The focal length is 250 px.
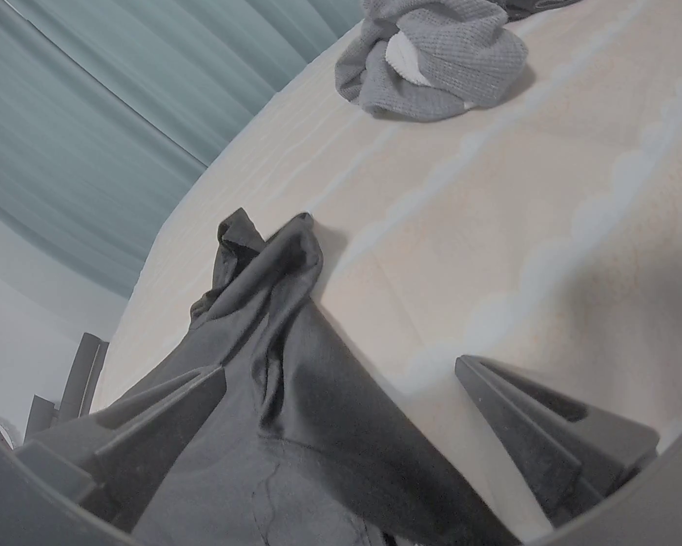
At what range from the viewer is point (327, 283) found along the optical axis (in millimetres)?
150

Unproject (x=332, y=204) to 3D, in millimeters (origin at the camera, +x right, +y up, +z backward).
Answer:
(-6, 51, -185)

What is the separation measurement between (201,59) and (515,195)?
140.8 cm

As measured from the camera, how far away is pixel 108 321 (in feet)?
5.794

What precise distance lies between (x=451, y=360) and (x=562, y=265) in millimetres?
54

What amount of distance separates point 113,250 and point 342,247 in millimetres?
2290

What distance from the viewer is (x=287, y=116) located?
1.497ft

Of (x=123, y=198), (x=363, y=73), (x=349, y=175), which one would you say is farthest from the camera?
(x=123, y=198)

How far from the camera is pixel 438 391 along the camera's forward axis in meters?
0.087

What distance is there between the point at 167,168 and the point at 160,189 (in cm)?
16.3

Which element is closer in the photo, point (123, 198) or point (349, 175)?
point (349, 175)

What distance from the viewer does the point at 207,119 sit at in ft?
3.471

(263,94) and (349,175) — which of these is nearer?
(349,175)

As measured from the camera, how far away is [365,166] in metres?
0.181

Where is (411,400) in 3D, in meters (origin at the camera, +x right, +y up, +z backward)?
(0.027, -0.049, -0.092)

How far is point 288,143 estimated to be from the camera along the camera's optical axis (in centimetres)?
34.3

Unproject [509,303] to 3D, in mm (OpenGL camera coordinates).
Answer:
(62, -13, -84)

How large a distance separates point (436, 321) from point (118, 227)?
213.5 cm

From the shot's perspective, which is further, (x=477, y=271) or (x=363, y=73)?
(x=363, y=73)

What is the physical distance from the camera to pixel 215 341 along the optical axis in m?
0.181

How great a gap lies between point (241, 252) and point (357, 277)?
9.9 centimetres

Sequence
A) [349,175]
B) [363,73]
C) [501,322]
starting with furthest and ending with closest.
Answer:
[363,73]
[349,175]
[501,322]

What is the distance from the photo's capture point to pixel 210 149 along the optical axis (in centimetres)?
117.9
